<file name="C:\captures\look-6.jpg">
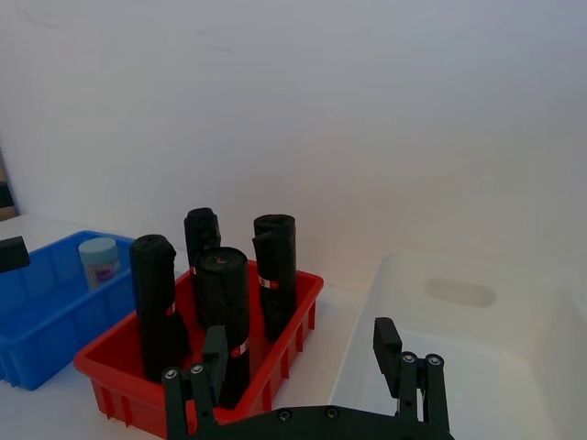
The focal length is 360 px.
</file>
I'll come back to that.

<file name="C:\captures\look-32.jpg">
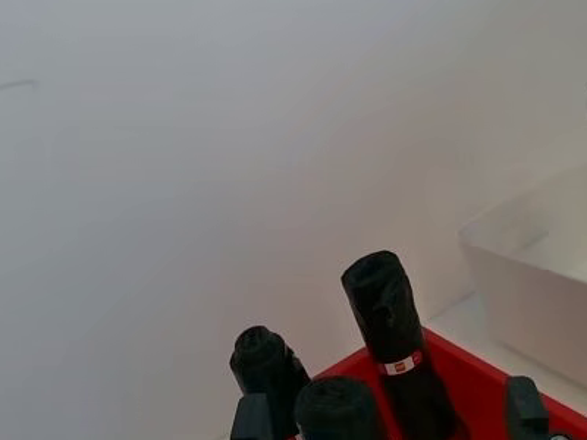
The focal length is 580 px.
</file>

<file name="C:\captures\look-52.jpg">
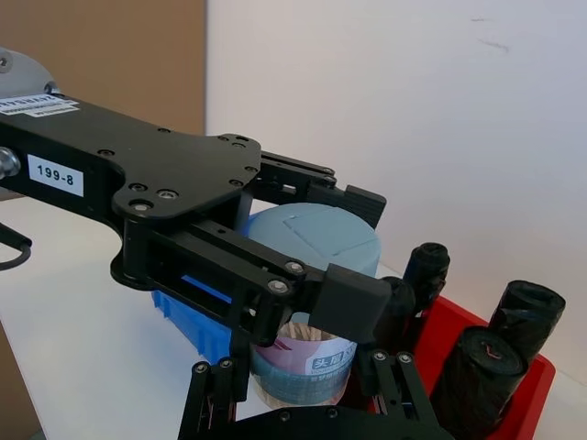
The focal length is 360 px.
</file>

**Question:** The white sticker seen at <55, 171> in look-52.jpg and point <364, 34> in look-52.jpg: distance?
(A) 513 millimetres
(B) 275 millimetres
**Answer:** (A) 513 millimetres

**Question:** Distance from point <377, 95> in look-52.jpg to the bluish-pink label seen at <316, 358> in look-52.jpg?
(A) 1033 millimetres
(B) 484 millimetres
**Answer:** (B) 484 millimetres

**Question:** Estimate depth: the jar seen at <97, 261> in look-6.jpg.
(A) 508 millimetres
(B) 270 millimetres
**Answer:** (A) 508 millimetres

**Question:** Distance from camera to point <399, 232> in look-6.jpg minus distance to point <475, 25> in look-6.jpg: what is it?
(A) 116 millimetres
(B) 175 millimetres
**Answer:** (A) 116 millimetres

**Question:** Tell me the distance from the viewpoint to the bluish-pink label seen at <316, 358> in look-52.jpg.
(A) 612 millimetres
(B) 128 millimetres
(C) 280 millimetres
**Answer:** (B) 128 millimetres

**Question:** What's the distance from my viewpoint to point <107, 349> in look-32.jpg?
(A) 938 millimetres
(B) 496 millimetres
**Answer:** (B) 496 millimetres

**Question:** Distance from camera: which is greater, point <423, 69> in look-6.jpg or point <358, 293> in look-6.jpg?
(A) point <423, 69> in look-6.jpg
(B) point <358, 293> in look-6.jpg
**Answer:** (B) point <358, 293> in look-6.jpg

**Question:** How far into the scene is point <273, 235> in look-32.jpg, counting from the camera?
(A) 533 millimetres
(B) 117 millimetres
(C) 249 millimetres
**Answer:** (A) 533 millimetres

